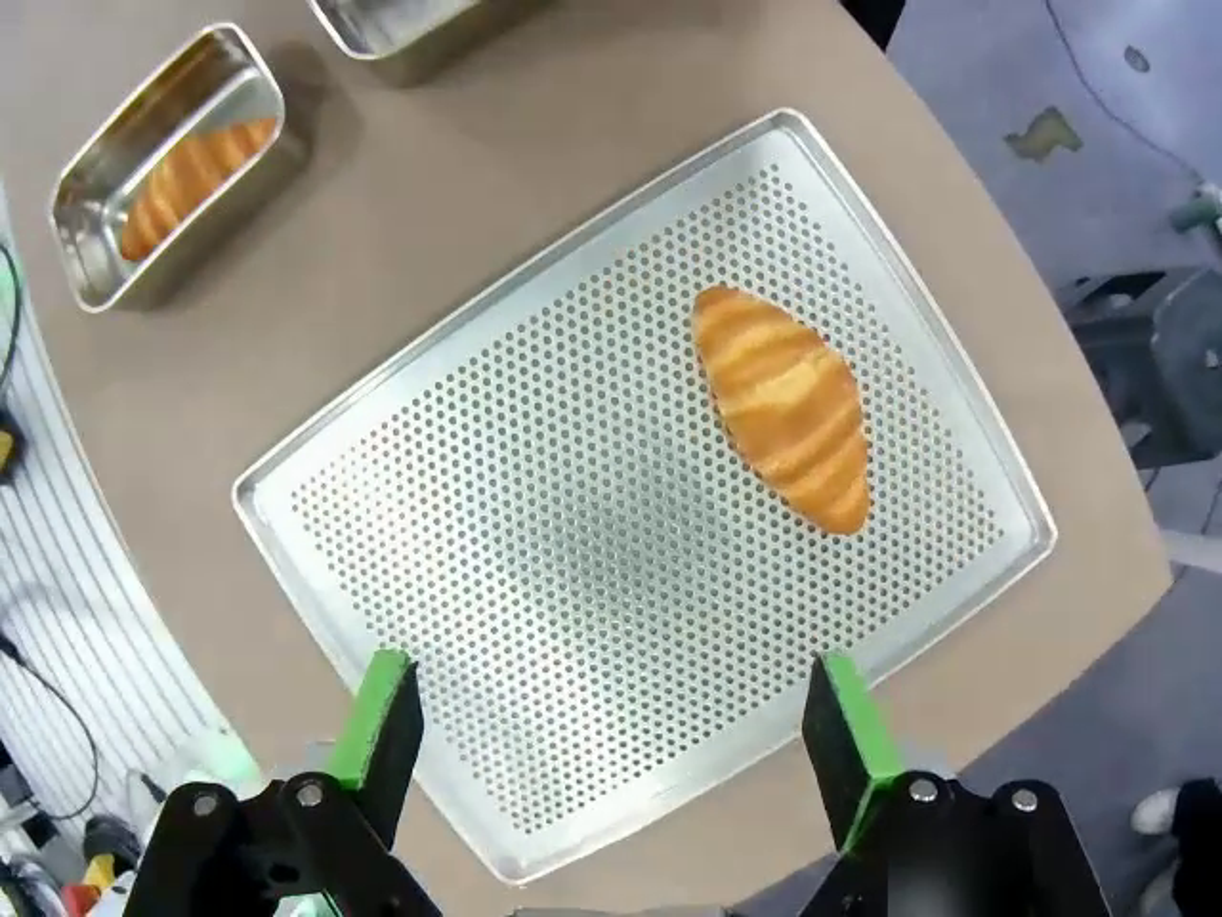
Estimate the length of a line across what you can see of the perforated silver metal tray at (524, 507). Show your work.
Physical span ≈ 30.6 cm
Edges: (501, 282), (797, 728)
Span in the image = √((797 − 501)² + (728 − 282)²) = 535 px
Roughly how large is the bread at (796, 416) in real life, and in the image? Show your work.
Physical span ≈ 13.9 cm
Edges: (733, 289), (854, 532)
Span in the image = √((854 − 733)² + (532 − 289)²) = 271 px
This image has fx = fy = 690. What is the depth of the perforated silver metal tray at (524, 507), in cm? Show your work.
Depth = focal length × physical span / span in the image = 690 × 30.6 / 535 = 39.5 cm
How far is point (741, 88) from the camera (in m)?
0.362
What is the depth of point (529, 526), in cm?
38.1
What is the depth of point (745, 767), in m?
0.372
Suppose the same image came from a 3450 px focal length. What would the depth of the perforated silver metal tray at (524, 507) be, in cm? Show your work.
Depth = focal length × physical span / span in the image = 3450 × 30.6 / 535 = 197.3 cm
